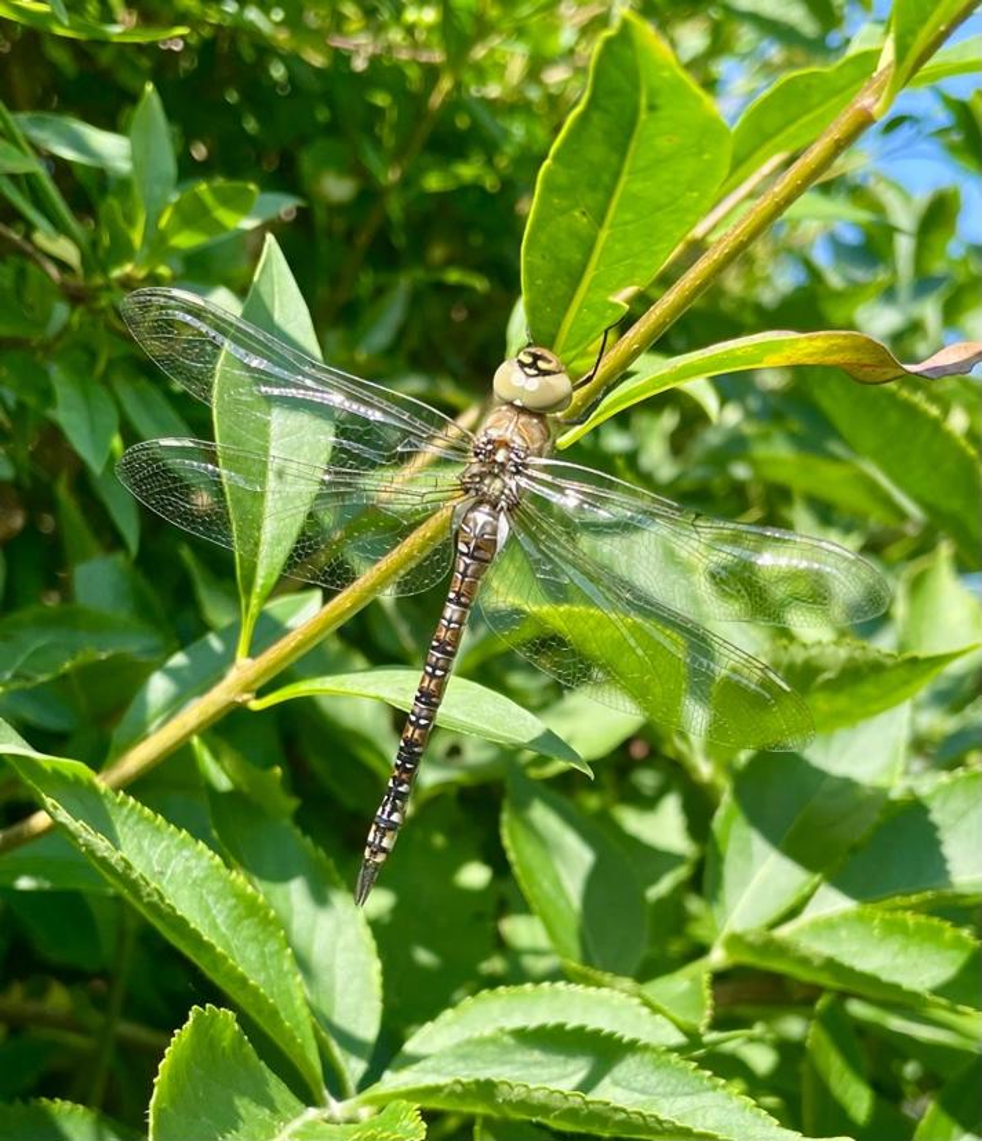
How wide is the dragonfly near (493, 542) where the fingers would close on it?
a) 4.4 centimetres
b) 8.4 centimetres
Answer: b
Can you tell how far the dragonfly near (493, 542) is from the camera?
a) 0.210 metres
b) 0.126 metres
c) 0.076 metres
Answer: a
